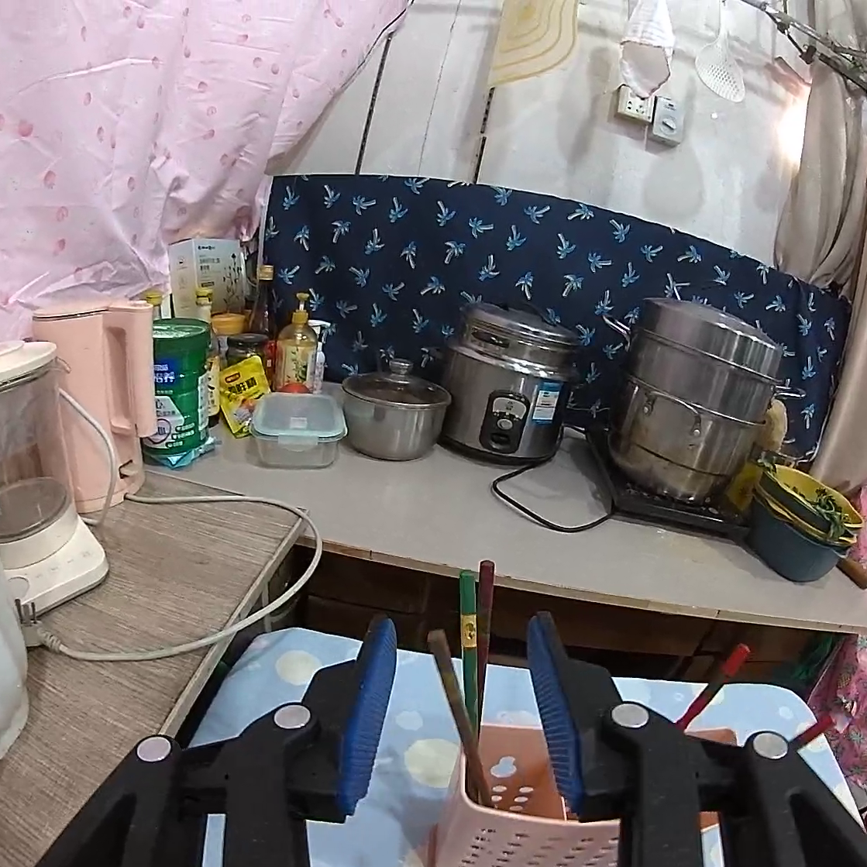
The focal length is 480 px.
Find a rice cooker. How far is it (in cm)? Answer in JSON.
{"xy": [507, 377], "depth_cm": 76.7}
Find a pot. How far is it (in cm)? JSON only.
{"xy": [396, 412], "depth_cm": 74.5}
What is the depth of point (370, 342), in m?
1.076
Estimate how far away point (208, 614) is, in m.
0.374
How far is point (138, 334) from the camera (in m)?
0.392
